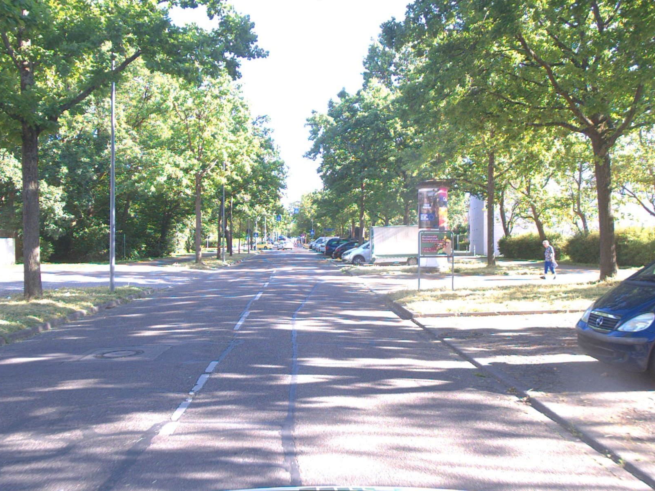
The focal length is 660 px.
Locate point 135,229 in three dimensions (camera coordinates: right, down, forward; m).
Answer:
(-16.08, -1.30, 55.02)

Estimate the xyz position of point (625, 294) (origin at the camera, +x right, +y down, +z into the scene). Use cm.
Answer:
(357, 56, 797)

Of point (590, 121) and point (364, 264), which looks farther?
point (364, 264)

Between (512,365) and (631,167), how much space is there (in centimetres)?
2409

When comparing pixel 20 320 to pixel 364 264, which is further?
pixel 364 264

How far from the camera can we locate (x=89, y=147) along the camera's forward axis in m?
44.4

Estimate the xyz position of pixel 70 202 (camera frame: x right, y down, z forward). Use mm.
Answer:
(-16565, -2611, 42260)

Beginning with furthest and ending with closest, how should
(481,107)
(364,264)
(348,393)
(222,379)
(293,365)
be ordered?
(364,264) → (481,107) → (293,365) → (222,379) → (348,393)

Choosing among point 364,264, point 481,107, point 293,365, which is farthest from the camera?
point 364,264

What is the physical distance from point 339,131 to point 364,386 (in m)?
40.7

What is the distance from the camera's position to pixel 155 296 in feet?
67.6

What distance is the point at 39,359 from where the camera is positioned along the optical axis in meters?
9.38

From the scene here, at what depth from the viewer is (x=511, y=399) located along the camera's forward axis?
6774mm

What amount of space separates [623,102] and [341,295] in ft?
30.5

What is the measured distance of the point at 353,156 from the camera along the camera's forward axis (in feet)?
160

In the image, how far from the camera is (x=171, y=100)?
127 feet

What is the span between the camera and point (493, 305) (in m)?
14.4

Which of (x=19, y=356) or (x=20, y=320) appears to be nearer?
(x=19, y=356)

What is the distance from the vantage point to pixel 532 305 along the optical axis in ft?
47.9

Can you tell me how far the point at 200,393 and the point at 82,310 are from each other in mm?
9543

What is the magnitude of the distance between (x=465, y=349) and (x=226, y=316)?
5769mm

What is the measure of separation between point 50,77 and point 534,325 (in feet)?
50.7

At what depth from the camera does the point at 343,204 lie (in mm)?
64326
